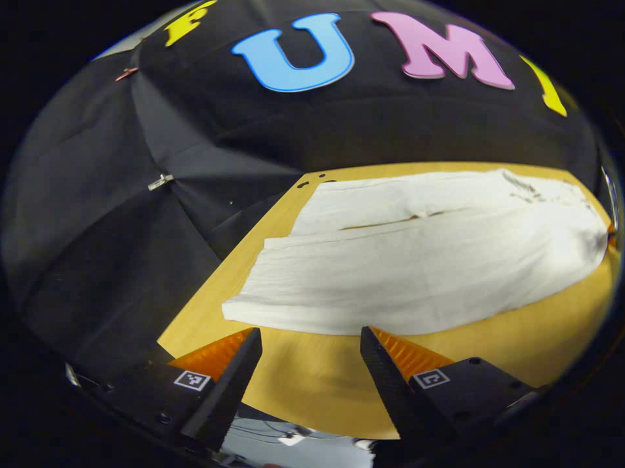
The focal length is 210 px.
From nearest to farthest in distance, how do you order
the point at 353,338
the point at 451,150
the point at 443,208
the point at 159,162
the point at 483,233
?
the point at 353,338, the point at 483,233, the point at 443,208, the point at 451,150, the point at 159,162

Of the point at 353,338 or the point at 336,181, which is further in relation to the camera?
the point at 336,181

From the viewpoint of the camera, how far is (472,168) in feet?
1.570

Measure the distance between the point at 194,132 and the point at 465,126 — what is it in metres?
0.911

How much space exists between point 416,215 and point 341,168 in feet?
1.366

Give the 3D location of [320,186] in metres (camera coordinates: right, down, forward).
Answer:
(0.024, -0.161, 0.600)

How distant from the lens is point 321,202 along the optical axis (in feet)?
1.707

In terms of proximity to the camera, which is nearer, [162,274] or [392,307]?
[392,307]

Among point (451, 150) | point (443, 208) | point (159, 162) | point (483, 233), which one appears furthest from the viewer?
point (159, 162)

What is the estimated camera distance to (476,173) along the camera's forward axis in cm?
42.5

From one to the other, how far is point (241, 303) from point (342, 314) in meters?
0.157

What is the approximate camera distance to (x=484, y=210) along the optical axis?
12.42 inches

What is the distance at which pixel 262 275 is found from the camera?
349mm

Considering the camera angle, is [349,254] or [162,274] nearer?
[349,254]

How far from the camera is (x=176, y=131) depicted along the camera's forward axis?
1.880 ft

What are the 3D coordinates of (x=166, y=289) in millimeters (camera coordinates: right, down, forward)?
(-595, 255, 673)

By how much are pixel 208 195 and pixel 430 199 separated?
746 millimetres

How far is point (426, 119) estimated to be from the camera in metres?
0.433

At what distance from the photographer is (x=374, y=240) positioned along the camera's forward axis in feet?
1.130

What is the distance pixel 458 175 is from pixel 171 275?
1.063 m

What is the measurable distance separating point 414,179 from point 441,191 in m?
0.092

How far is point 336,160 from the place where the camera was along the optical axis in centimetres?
67.6

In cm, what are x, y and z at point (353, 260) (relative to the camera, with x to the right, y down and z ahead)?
(6.4, 4.7, 32.2)
